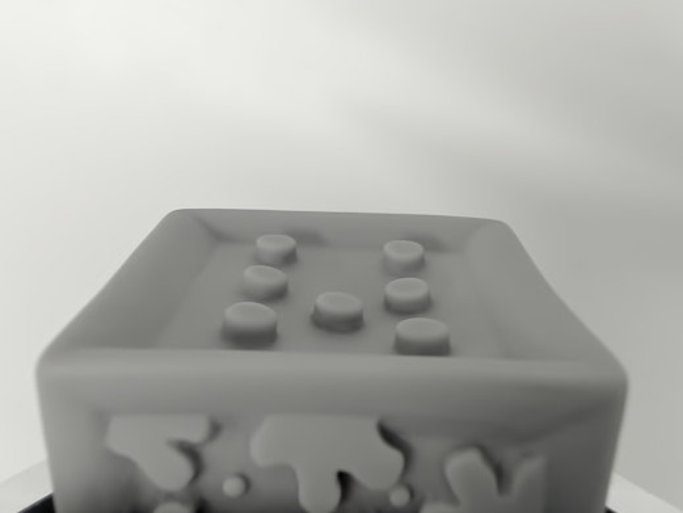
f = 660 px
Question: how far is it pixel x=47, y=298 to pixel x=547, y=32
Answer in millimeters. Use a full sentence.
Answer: distance from pixel x=47, y=298 to pixel x=547, y=32 is roughly 213 millimeters

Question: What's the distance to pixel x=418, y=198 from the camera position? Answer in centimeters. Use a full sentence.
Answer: Pixel x=418, y=198 appears at a camera distance of 25.1 centimeters.

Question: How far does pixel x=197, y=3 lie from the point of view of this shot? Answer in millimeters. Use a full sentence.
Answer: In this image, the depth of pixel x=197, y=3 is roughly 230 millimeters.

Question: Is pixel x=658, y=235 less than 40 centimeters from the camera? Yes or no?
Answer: yes

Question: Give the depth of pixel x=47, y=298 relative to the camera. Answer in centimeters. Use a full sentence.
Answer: The camera sees pixel x=47, y=298 at a depth of 26.3 centimeters.

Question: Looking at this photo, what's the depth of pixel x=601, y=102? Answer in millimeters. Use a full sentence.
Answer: Pixel x=601, y=102 is at a depth of 241 millimeters.

